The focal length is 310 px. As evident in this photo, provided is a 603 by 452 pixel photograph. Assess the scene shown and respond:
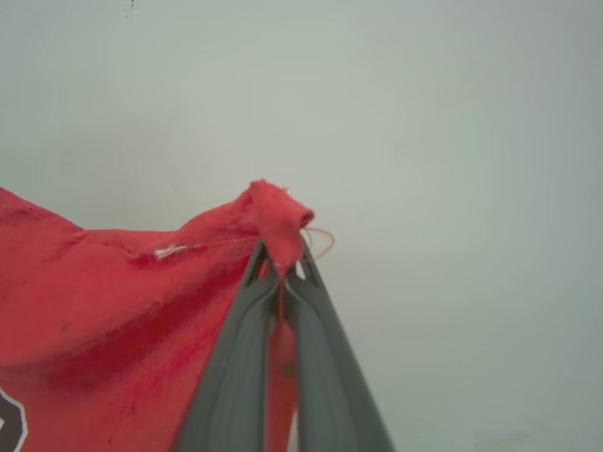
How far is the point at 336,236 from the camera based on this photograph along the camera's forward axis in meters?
0.387

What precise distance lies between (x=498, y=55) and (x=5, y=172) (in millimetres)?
759

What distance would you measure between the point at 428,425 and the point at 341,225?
1.052ft

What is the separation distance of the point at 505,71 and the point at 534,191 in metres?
0.164

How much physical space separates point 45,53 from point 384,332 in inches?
23.80

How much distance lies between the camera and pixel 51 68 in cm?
39.2

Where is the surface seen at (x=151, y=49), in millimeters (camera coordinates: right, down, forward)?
(-188, -222, 363)

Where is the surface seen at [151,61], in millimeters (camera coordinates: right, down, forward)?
(-190, -208, 367)

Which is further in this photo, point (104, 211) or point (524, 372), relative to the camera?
point (104, 211)

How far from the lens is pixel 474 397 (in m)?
0.413

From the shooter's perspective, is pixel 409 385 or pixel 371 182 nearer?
pixel 371 182

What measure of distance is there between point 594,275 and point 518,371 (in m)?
0.145

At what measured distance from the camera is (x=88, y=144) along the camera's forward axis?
1.367 ft

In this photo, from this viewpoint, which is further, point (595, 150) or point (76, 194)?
point (76, 194)

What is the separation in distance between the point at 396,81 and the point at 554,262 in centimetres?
27.9

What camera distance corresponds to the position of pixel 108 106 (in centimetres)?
39.3

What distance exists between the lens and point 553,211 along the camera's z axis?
13.23 inches

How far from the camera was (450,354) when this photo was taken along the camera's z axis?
403 mm

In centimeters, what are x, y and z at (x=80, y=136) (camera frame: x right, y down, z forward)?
(-32.2, -13.1, 41.5)

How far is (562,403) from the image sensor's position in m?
0.393

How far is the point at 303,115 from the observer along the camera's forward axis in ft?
1.171
